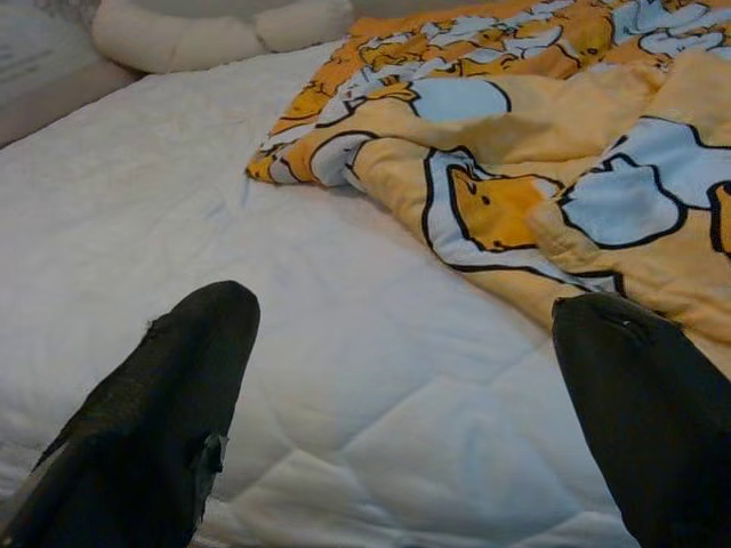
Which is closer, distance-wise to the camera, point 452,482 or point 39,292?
point 452,482

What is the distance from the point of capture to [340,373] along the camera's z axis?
0.336 meters

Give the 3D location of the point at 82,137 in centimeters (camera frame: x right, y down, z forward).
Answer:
(-60.5, -28.7, 97.6)

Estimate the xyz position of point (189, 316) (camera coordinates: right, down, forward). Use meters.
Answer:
(-0.032, 0.008, 0.081)

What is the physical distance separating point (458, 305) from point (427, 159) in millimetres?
152

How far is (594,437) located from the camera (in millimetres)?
84

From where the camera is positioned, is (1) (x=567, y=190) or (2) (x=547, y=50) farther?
(2) (x=547, y=50)

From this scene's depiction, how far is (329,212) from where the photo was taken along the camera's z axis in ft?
1.623

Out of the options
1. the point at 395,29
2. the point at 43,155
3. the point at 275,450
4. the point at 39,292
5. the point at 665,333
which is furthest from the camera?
the point at 395,29

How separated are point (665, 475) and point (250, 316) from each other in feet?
0.257

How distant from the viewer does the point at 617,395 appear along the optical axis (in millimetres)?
78

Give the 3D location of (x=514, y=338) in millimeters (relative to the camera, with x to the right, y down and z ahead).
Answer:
(99, 44, 319)

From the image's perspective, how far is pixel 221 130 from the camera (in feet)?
2.668

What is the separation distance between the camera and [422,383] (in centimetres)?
31.7

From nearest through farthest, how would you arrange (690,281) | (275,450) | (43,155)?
1. (690,281)
2. (275,450)
3. (43,155)

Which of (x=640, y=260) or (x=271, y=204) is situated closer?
(x=640, y=260)

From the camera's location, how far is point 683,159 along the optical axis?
371 millimetres

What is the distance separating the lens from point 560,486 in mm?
270

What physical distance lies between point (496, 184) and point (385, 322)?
17.8cm

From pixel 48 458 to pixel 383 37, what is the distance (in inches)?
45.61

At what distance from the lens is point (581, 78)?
1.765 ft

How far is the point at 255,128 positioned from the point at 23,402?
0.528 m

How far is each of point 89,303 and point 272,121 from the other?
0.449 metres
